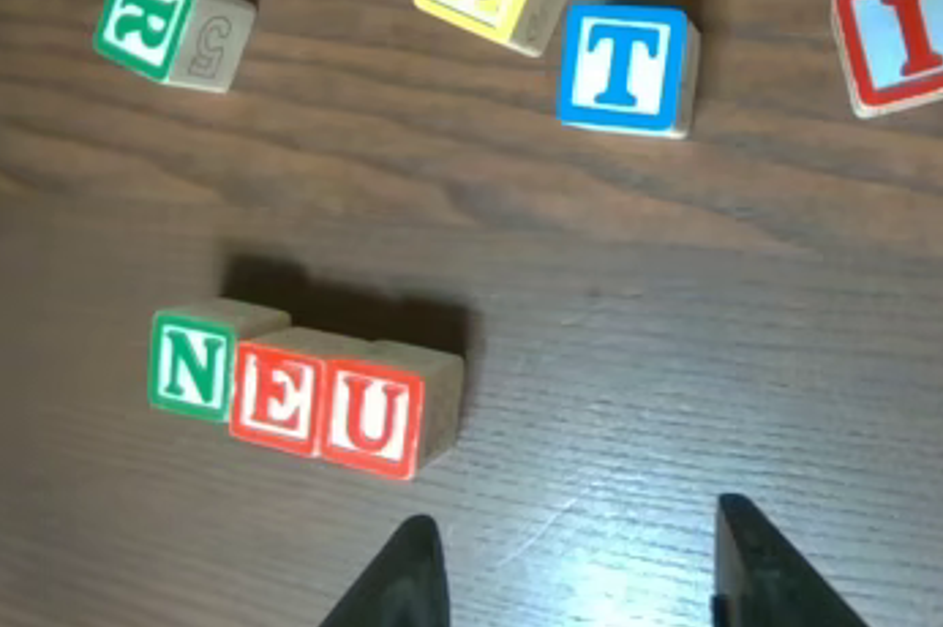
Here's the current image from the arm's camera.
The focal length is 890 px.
Prompt: Ranking the objects by how close they appear to the image's bottom edge, closest first, does the red-faced cube located at (393, 399) rank above the green-faced cube located at (175, 28)?
Options: no | yes
Response: yes

Prompt: Cropping in from just one edge, from which edge, top or bottom, would the red-faced cube located at (393, 399) survive longer than the green-faced cube located at (175, 28)?
Options: top | bottom
Response: top

Prompt: If this image were displayed normally, would the green-faced cube located at (175, 28) show up on the left or right half?
Options: left | right
Response: left

